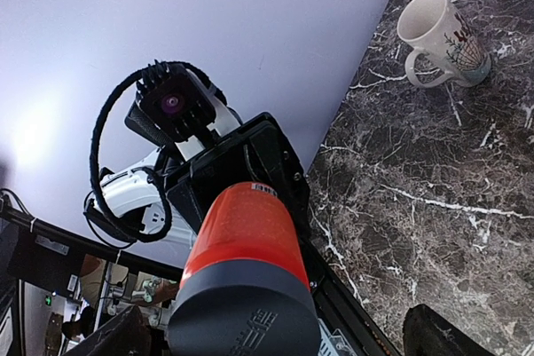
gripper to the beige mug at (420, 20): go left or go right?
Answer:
Confirmed: right.
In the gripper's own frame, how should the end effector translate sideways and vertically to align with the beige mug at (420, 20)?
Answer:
Shift 8.3 inches right and 5.0 inches up.
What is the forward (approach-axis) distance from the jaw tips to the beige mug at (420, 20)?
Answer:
14.6 inches ahead.
